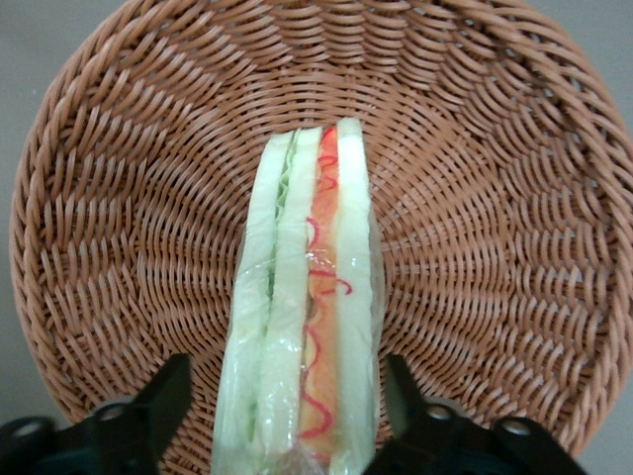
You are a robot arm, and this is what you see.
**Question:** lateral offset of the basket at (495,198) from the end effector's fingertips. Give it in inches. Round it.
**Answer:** 4 inches to the right.

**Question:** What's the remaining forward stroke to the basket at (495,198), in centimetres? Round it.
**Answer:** About 5 centimetres.

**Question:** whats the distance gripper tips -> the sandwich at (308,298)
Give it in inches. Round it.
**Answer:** About 2 inches.

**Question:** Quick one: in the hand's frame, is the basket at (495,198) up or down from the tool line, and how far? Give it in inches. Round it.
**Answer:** 3 inches up.

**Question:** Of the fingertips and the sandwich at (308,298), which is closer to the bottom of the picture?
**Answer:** The fingertips.

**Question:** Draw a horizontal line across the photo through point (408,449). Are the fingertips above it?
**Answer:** Yes.

